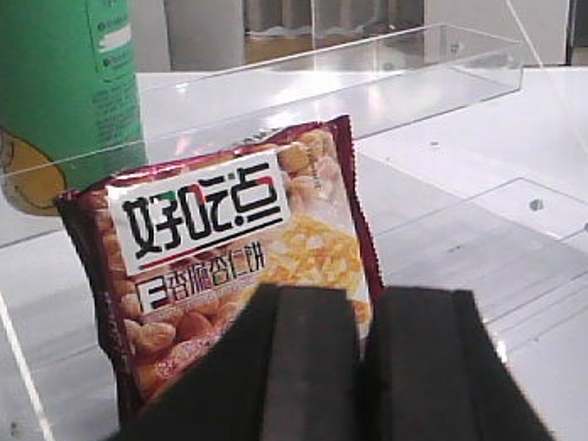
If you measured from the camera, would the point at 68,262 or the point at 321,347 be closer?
The point at 321,347 is in front.
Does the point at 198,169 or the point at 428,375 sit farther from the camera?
The more distant is the point at 198,169.
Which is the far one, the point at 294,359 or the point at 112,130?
I think the point at 112,130.
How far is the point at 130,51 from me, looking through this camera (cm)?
Roughly 38 cm from the viewpoint.
